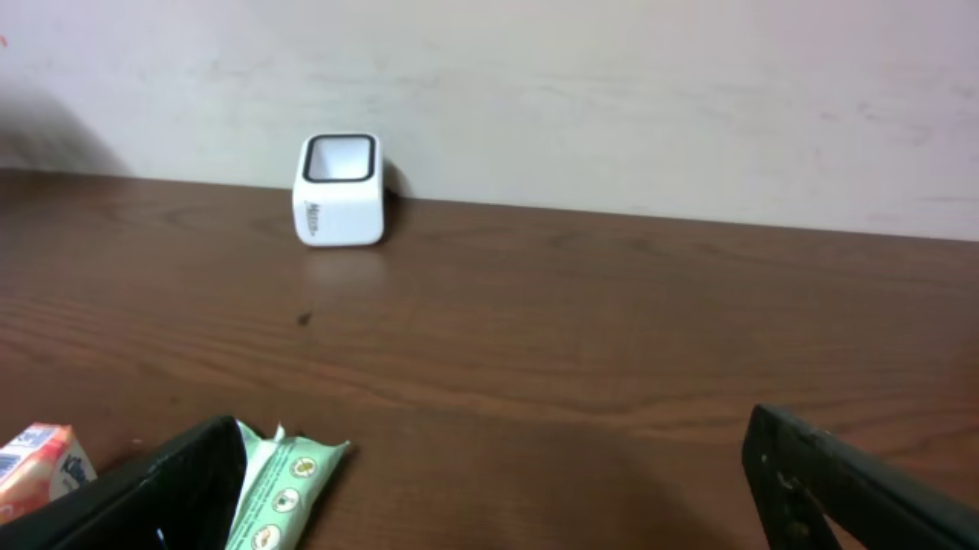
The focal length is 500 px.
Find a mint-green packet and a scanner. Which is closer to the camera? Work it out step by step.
Mint-green packet: pixel (283, 488), depth ≈ 24.0 cm
Scanner: pixel (338, 188), depth ≈ 48.1 cm
Compare the depths: 24.0 < 48.1
Closer to the camera: mint-green packet
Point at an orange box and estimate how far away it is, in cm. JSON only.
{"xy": [29, 459], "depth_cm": 22.2}
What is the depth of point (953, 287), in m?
0.47
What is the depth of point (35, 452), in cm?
22.5
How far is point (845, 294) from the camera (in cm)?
45.0
